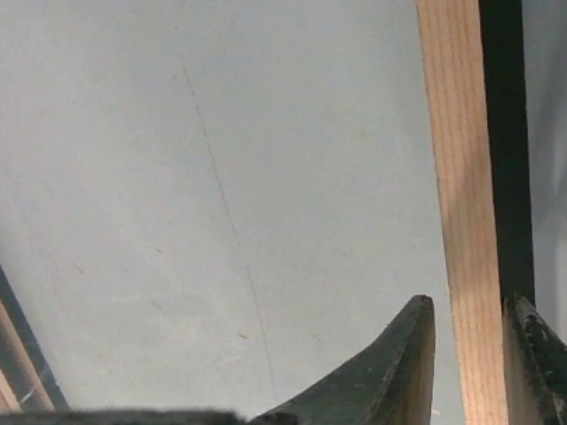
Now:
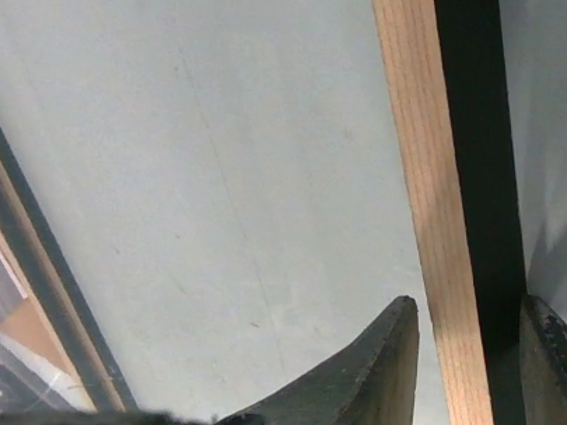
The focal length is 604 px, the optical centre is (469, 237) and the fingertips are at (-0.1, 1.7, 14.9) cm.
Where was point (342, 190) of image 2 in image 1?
[354, 192]
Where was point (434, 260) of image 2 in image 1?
[466, 249]
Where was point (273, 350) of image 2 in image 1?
[263, 362]
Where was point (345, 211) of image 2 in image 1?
[356, 213]
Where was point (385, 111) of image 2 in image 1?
[404, 110]
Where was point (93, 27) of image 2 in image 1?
[73, 37]
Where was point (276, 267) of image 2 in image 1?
[273, 275]
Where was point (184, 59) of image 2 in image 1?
[182, 67]
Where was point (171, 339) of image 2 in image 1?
[139, 360]
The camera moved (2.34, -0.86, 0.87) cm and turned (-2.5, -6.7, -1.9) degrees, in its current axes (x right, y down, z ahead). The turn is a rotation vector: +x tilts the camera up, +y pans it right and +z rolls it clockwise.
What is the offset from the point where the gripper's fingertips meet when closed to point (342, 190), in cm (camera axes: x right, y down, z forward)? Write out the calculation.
Match in image 1: (354, 192)
Lens distortion: small
Without the rotation = (354, 192) rotated by (2.5, 6.7, 1.9) degrees = (428, 164)
Parallax in x = 428 - 342 = 86 px
Pixels from centre = 428 - 469 = -41 px
Depth = (focal length * move right - pixels from centre * move ahead) / parallax = (604 * 2.34 - (-41) * 0.87) / 86 = (1413.36 - (-35.67)) / 86 = 1449.03 / 86 = 16.8 cm
Right of the camera = (x - centre x) * depth / focal length = (342 - 469) * 16.8 / 604 = -3.5 cm
Down from the camera = (y - centre y) * depth / focal length = (190 - 237) * 16.8 / 604 = -1.3 cm
From the fingertips = (right, down, depth) - fingertips = (-3.5, -1.3, 16.8) - (-0.1, 1.7, 14.9) = (-3.4, -3.0, 1.9) cm
Between the fingers? no
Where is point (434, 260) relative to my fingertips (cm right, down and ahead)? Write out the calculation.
Match in image 1: (466, 249)
Lens distortion: small
Without the rotation = (466, 249) rotated by (2.5, 6.7, 1.9) degrees = (537, 224)
Parallax in x = 537 - 434 = 103 px
Pixels from centre = 537 - 469 = 68 px
Depth = (focal length * move right - pixels from centre * move ahead) / parallax = (604 * 2.34 - 68 * 0.87) / 103 = (1413.36 - 59.16) / 103 = 1354.2 / 103 = 13.1 cm
Right of the camera = (x - centre x) * depth / focal length = (434 - 469) * 13.1 / 604 = -0.8 cm
Down from the camera = (y - centre y) * depth / focal length = (260 - 237) * 13.1 / 604 = 0.5 cm
From the fingertips = (right, down, depth) - fingertips = (-0.8, 0.5, 13.1) - (-0.1, 1.7, 14.9) = (-0.7, -1.2, -1.8) cm
Between the fingers? no
